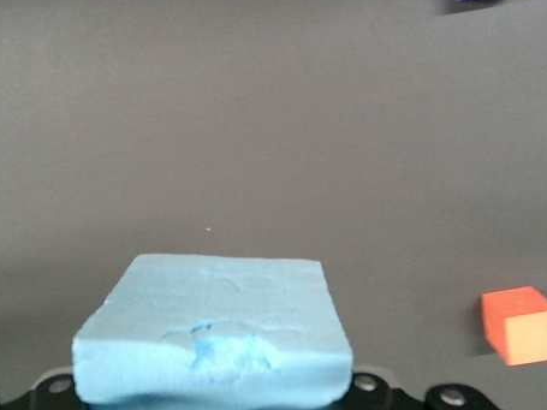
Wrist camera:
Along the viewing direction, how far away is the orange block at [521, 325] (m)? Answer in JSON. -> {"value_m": 0.549}
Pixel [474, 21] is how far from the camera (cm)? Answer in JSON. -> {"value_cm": 51.8}
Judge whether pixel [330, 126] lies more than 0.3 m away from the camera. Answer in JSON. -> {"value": true}
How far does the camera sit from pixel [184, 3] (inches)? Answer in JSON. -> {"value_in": 20.0}
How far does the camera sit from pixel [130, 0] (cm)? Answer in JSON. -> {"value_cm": 50.5}
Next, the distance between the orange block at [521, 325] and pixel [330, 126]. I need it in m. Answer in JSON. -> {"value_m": 0.313}
